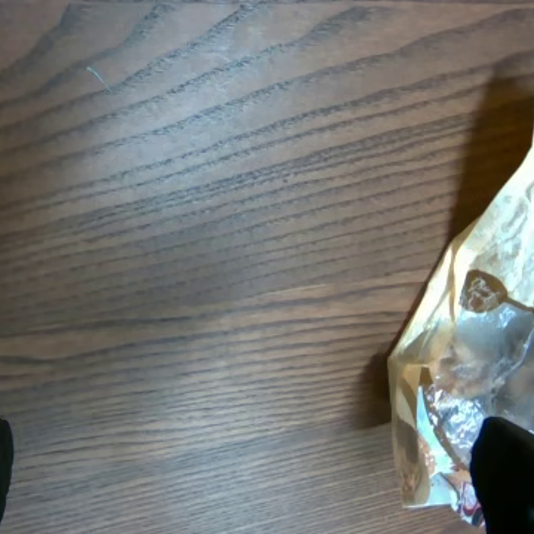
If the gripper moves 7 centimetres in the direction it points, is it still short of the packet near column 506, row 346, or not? Yes.
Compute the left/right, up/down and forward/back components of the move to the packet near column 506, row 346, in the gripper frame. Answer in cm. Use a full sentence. The hand-frame displacement from the fingertips to the packet near column 506, row 346 is 12.7 centimetres to the right, 5.9 centimetres down and 11.4 centimetres forward.
